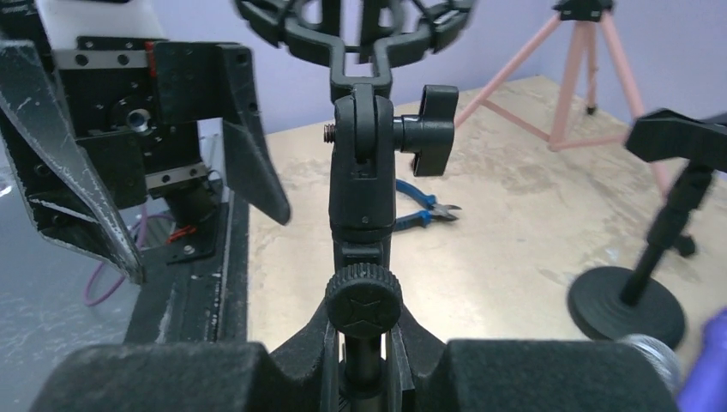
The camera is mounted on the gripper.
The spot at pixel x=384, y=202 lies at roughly 0.107 m from the camera.
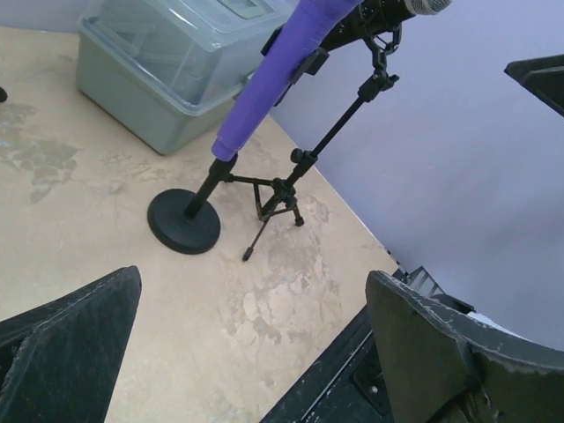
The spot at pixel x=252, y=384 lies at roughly 0.463 m from the camera.
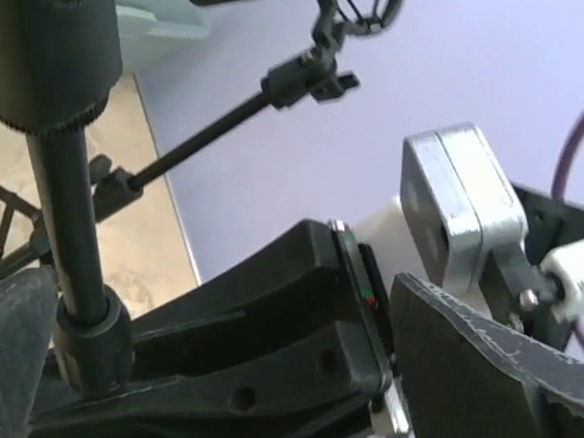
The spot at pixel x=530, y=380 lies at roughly 0.085 m from the camera.
